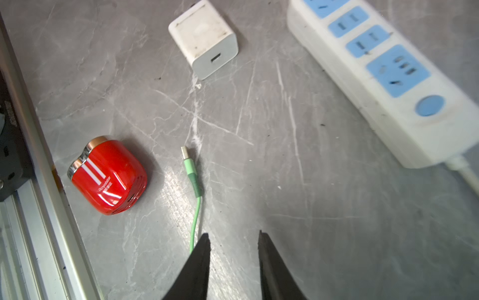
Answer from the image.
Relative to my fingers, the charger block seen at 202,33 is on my left.
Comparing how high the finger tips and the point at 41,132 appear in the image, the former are lower.
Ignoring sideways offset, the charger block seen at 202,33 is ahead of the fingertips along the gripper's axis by 13.6 centimeters.
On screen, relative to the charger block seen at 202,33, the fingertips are lower.
